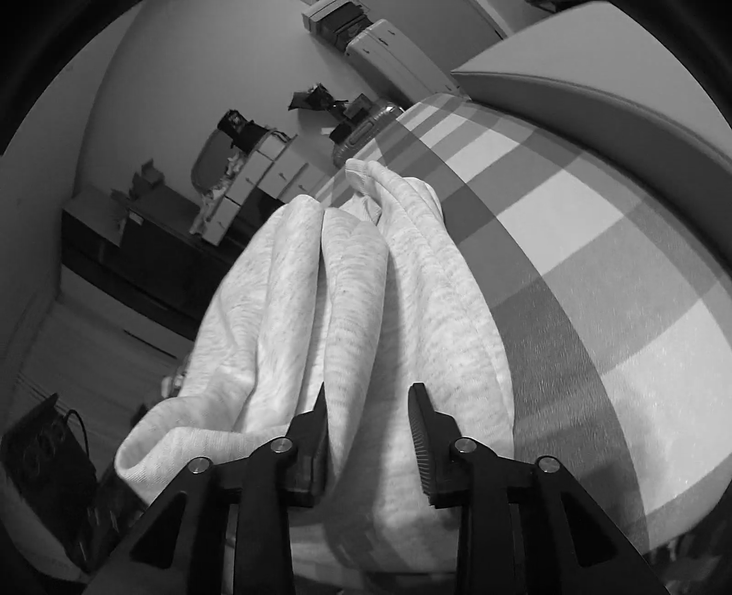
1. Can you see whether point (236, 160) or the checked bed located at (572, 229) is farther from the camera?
Point (236, 160).
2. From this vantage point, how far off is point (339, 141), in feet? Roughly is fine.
5 feet.
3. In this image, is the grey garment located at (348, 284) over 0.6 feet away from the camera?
Nope.
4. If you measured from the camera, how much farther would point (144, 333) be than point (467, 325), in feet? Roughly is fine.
8 feet.
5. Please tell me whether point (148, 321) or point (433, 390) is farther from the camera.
Point (148, 321).
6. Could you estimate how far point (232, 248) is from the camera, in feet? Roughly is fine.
7 feet.
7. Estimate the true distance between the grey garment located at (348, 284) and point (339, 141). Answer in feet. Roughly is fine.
5 feet.
